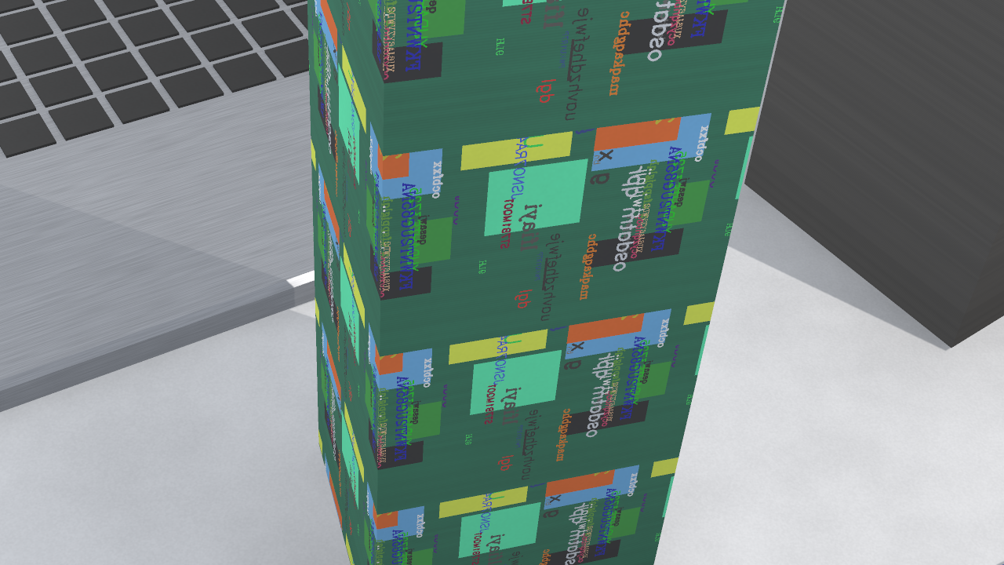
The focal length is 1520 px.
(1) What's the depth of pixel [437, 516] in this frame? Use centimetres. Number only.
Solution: 33.7
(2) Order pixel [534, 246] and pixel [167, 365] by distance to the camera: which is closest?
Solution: pixel [534, 246]
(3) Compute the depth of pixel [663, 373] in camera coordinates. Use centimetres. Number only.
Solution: 32.4
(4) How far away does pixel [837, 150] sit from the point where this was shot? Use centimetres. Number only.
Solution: 46.3
